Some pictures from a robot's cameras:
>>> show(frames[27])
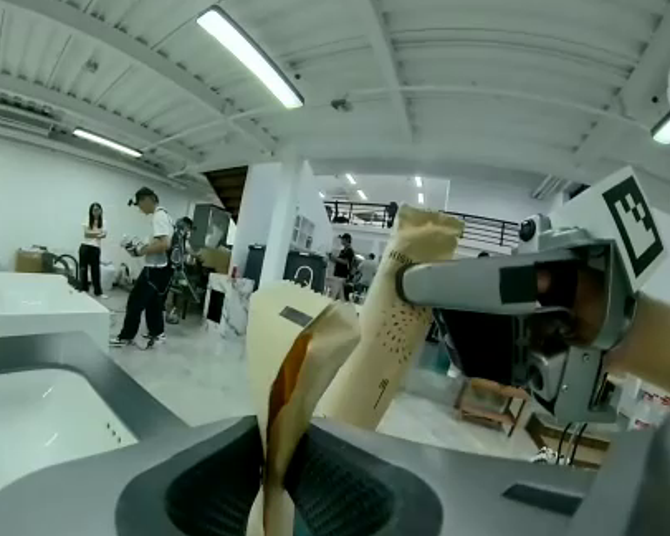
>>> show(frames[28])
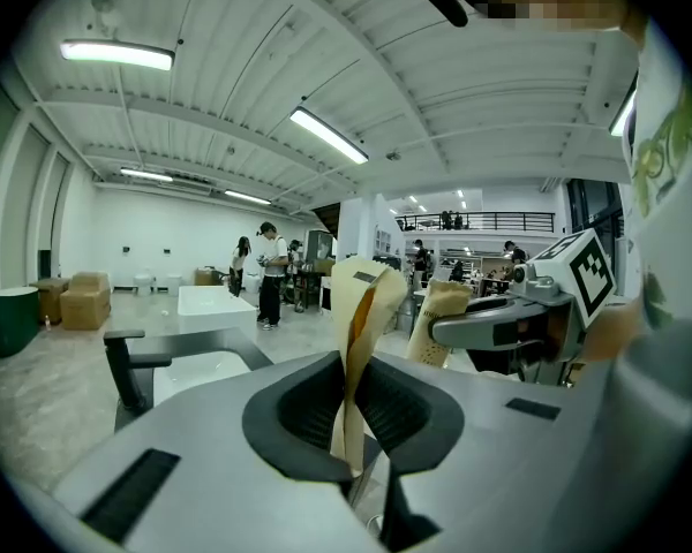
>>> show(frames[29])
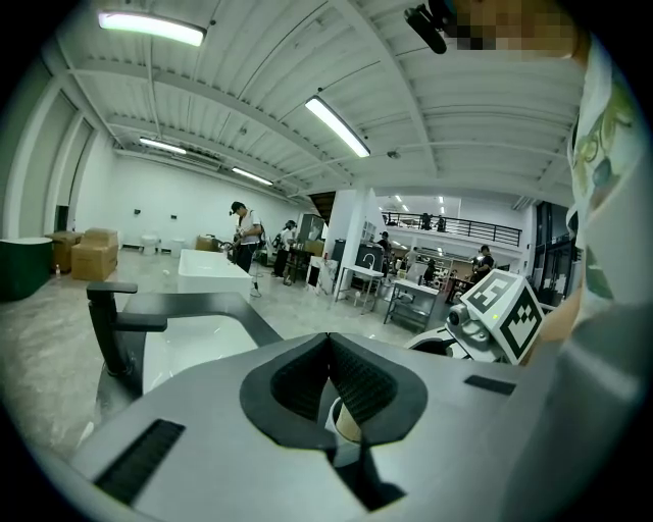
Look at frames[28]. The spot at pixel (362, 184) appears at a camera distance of 382 cm.
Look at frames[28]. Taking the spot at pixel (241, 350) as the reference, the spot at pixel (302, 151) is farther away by 209 cm.
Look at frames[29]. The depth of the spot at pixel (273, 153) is 329 cm.
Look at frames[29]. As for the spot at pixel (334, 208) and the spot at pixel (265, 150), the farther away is the spot at pixel (334, 208).
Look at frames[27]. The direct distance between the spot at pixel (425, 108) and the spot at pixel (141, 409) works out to 340 cm.
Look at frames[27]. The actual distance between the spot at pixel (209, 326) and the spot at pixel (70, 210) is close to 384 cm.
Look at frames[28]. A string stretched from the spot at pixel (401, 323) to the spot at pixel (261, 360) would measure 323 cm.
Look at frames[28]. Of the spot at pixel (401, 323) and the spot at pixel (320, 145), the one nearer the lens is the spot at pixel (320, 145).
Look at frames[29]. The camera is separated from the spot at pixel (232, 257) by 217 cm.
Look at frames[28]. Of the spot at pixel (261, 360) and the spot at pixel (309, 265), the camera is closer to the spot at pixel (261, 360).
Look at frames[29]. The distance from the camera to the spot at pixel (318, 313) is 261 cm.
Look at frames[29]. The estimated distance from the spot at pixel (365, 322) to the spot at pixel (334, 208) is 314 cm.
